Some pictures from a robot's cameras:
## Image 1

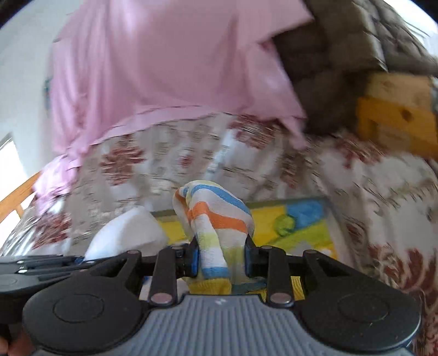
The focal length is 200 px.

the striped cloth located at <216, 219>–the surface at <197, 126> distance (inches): 17.2
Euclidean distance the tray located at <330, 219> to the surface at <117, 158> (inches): 20.8
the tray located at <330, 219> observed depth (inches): 11.7
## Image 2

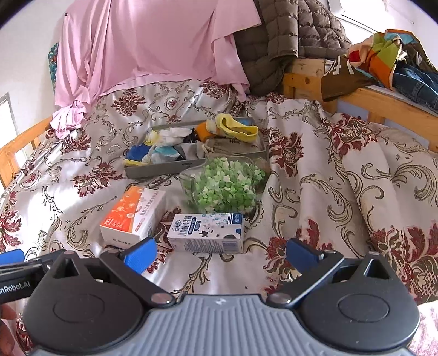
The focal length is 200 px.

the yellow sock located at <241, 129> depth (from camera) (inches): 17.0
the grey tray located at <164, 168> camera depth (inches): 18.2
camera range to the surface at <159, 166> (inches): 18.1
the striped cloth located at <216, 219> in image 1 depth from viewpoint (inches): 5.1
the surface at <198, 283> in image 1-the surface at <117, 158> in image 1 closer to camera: surface at <198, 283> in image 1
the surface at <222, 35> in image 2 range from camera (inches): 28.1
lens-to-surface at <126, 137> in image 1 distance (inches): 21.4
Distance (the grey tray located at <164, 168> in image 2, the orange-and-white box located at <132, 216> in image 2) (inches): 7.2
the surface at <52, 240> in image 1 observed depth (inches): 14.1
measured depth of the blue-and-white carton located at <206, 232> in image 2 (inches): 11.3
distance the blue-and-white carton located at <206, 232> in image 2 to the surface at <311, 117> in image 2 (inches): 15.4
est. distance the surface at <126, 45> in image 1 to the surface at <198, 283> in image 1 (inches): 36.9
